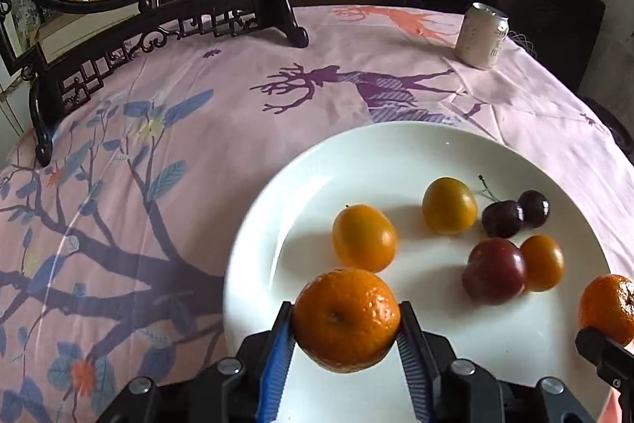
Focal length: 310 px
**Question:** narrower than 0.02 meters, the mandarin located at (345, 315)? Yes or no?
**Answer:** No.

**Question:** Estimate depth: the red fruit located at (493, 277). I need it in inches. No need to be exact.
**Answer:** 6 inches.

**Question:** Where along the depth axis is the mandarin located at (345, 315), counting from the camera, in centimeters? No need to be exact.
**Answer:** 10 centimeters.

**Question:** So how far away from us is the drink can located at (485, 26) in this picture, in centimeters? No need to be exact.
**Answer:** 31 centimeters.

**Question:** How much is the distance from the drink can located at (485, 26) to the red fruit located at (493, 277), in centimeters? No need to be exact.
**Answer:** 35 centimeters.

